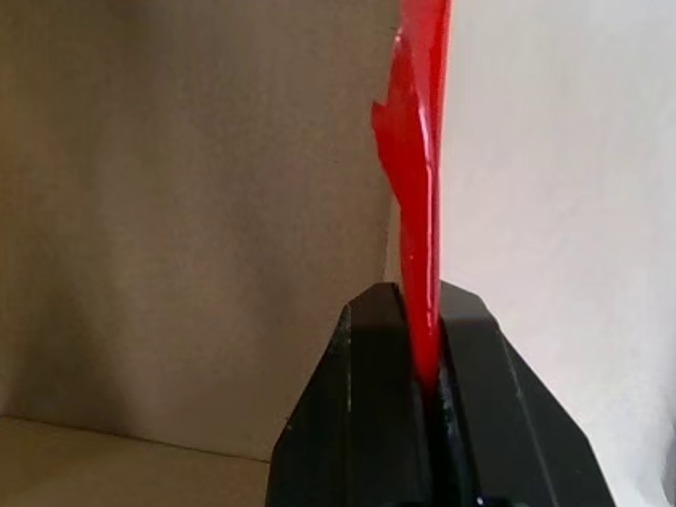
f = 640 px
What depth does the camera see the point at (29,259) at?
16.7 centimeters.
At what distance from the camera does the point at (519,23) appear?
17.1 centimeters.
The point at (32,66) — depth?
15.3 centimeters.
From the camera's point of view, which is nearer: the point at (486,314) or the point at (214,185)?
The point at (486,314).
is the point at (211,164) closer than 30 centimeters to the camera
Yes or no?
Yes.
is the camera less than 35 centimeters away from the point at (280,221)
Yes or no?
Yes.
